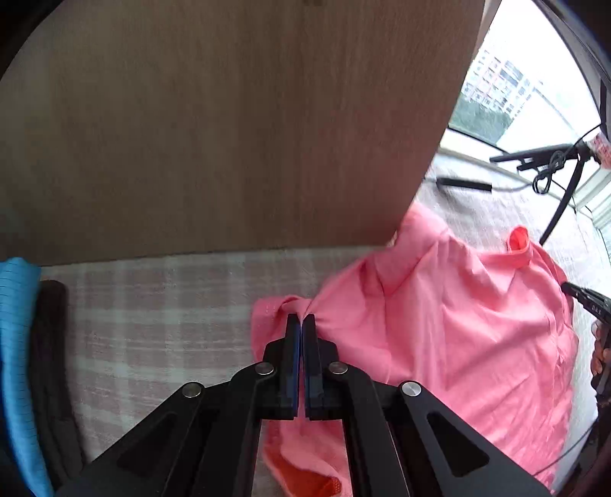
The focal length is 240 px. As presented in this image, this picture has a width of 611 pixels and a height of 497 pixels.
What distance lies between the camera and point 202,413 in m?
0.054

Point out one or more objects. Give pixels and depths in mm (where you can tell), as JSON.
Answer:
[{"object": "pink garment", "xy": [451, 325], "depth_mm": 142}, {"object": "wooden panel", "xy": [228, 126]}]

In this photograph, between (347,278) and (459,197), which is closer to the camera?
(347,278)

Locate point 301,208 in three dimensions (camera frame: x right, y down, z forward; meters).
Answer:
(0.000, -0.029, 0.136)

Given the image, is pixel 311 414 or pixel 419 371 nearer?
pixel 311 414

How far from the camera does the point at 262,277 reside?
0.503ft

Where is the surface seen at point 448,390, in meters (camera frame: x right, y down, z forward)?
(0.107, 0.096, 0.126)

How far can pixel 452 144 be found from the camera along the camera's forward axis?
0.244 m

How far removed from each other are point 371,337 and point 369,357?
13 millimetres

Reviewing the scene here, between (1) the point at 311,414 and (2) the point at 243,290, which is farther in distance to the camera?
(2) the point at 243,290

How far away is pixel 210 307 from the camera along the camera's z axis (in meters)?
0.141

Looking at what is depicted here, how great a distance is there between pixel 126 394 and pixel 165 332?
5.9 centimetres

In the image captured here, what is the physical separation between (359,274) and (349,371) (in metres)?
0.089

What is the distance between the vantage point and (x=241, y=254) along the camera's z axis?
0.158 m

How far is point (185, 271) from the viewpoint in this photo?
0.148 metres

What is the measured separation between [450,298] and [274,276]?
0.434 feet

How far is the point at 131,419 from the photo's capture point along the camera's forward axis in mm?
99

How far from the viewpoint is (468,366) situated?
0.130 metres
